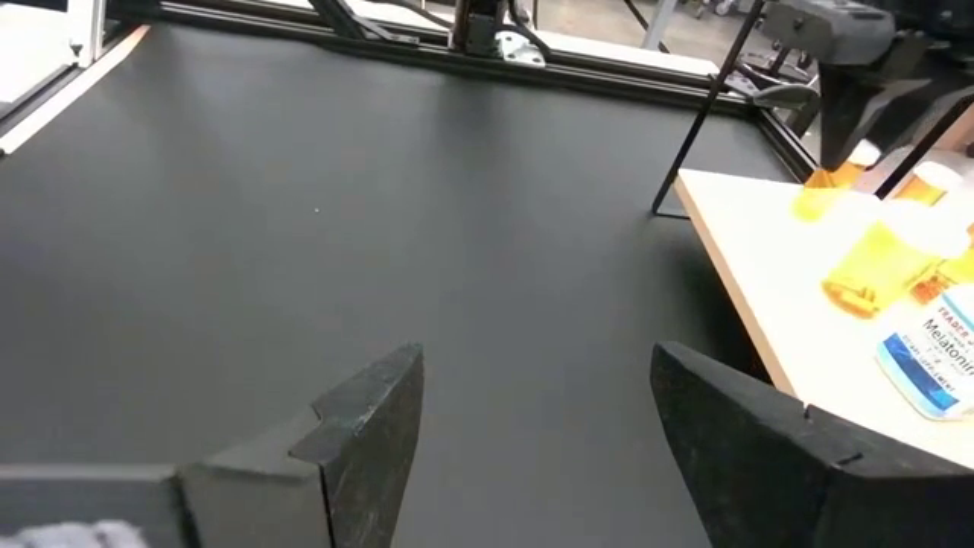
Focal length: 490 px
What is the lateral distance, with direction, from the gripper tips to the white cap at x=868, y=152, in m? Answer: The horizontal offset in the image from the tool tip to the white cap at x=868, y=152 is 0.237m right.
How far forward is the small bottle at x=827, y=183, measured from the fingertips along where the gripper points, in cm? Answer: The gripper's remaining advance to be level with the small bottle at x=827, y=183 is 27.0cm.
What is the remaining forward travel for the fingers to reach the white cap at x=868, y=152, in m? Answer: The along-axis distance from the fingertips to the white cap at x=868, y=152 works out to 0.233m.
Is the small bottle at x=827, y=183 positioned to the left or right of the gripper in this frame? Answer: Aligning the TCP with the small bottle at x=827, y=183 requires a shift to the right.
